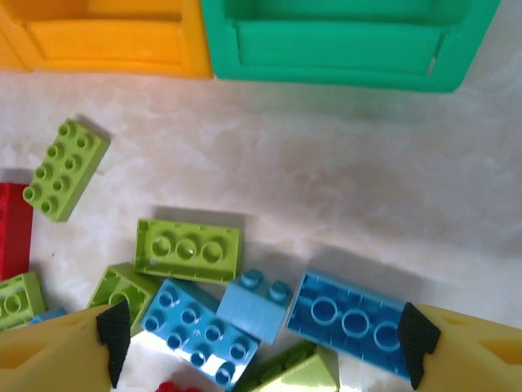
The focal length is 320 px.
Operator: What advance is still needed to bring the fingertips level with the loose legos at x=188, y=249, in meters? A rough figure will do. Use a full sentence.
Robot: The approach depth from the fingertips to the loose legos at x=188, y=249 is about 0.09 meters.
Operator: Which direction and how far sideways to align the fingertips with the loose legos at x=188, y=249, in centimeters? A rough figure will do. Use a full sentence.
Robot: Seen from the wrist camera, the loose legos at x=188, y=249 is offset from the fingertips by 4 centimeters left.
